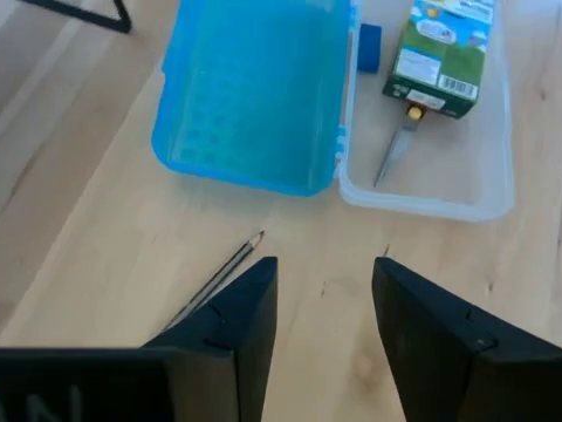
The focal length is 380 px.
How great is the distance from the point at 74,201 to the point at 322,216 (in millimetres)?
193

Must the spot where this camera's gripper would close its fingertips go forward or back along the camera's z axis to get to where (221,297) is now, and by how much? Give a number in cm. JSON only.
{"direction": "back", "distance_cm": 2.9}

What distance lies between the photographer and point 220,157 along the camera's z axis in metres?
0.301

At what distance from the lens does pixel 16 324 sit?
0.264 metres

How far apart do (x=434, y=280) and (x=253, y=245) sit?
0.143 m

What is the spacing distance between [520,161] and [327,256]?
198mm

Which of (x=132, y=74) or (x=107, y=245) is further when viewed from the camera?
(x=132, y=74)

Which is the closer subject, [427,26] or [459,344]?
[459,344]

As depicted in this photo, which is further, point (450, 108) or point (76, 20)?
point (76, 20)

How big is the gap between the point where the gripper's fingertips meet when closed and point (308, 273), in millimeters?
180

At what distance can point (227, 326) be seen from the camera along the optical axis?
2.65 inches

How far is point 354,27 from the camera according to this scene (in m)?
0.330

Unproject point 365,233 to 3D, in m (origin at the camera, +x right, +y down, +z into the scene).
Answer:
(0.068, 0.018, 0.299)

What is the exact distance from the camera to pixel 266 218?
299 mm

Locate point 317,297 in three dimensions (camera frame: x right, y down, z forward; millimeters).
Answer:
(28, 64, 282)

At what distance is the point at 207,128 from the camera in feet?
1.004

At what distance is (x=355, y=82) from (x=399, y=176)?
89 millimetres

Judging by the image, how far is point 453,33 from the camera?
0.317 m

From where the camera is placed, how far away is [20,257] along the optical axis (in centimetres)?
27.8

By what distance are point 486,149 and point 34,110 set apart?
0.388 metres

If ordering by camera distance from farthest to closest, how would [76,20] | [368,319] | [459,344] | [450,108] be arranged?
[76,20] > [450,108] > [368,319] > [459,344]

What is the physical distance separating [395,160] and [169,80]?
19.2 cm

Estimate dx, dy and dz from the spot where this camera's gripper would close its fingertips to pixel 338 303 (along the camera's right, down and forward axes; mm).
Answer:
(31, 48, 172)

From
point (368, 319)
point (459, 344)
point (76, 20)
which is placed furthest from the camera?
point (76, 20)

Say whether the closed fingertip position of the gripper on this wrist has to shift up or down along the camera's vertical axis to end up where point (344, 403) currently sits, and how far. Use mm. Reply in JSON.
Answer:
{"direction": "down", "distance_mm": 114}

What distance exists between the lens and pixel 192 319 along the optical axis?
70 mm

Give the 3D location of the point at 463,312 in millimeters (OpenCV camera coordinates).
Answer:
(35, 19, 71)
